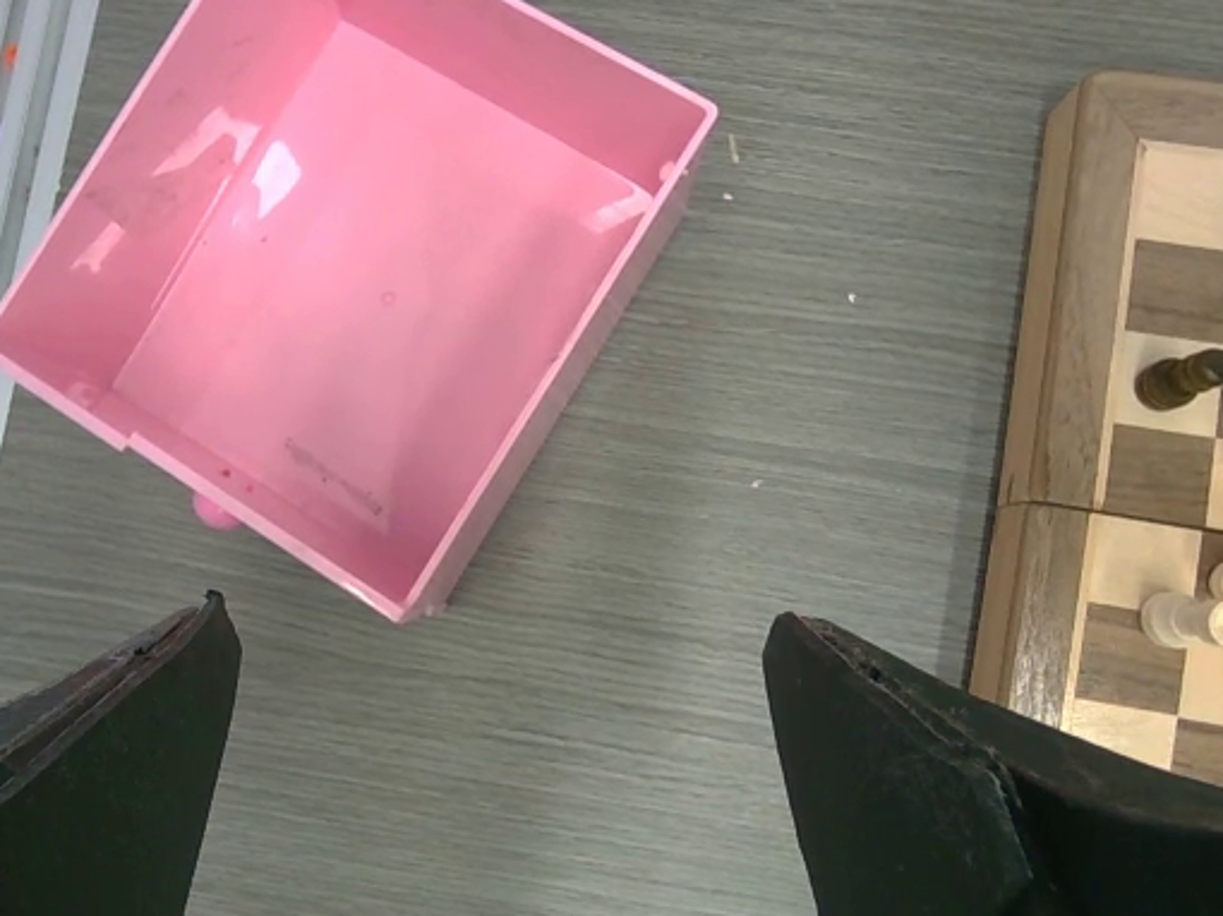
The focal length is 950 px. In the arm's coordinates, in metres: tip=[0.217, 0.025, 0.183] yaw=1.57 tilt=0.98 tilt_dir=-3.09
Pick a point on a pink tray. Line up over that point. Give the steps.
Pink tray: at (377, 202)
Going straight down, the gripper lands at: (550, 628)
Gap right in the picture ≈ -0.059 m
Gap up in the picture ≈ 0.150 m
Picture right, in the arm's axes = (cos(yaw), sin(yaw)) = (cos(1.57), sin(1.57)) = (0.001, 1.000)
Picture up, in the arm's axes = (-sin(yaw), cos(yaw)) = (-1.000, 0.001)
Move = gap right * picture right + gap up * picture up = -0.059 * (0.001, 1.000) + 0.150 * (-1.000, 0.001) = (-0.150, -0.059) m
Target = tip + move = (0.217, 0.025) + (-0.150, -0.059) = (0.067, -0.034) m
Distance to move = sqrt((-0.150)^2 + (-0.059)^2) = 0.161 m
Lined up to begin with (within 0.02 m)? 0.161 >= 0.02, so no
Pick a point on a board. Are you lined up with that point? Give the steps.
Board: at (1166, 173)
Going straight down, the gripper lands at: (550, 628)
Gap right in the picture ≈ 0.197 m
Gap up in the picture ≈ 0.141 m
Picture right, in the arm's axes = (cos(yaw), sin(yaw)) = (cos(1.57), sin(1.57)) = (0.001, 1.000)
Picture up, in the arm's axes = (-sin(yaw), cos(yaw)) = (-1.000, 0.001)
Move = gap right * picture right + gap up * picture up = 0.197 * (0.001, 1.000) + 0.141 * (-1.000, 0.001) = (-0.141, 0.197) m
Target = tip + move = (0.217, 0.025) + (-0.141, 0.197) = (0.076, 0.222) m
Distance to move = sqrt((-0.141)^2 + 0.197^2) = 0.242 m
Lined up (within 0.02 m)? 0.242 >= 0.02, so no
